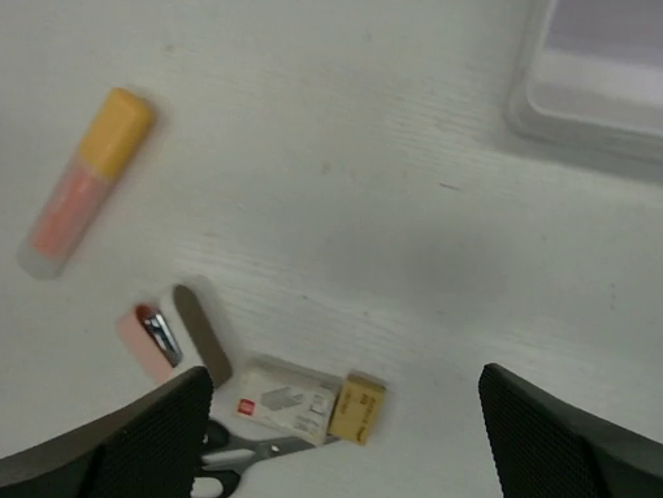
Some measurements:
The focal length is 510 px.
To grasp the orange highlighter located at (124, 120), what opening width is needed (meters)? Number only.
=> 0.024
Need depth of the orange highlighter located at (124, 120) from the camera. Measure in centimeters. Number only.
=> 25.2
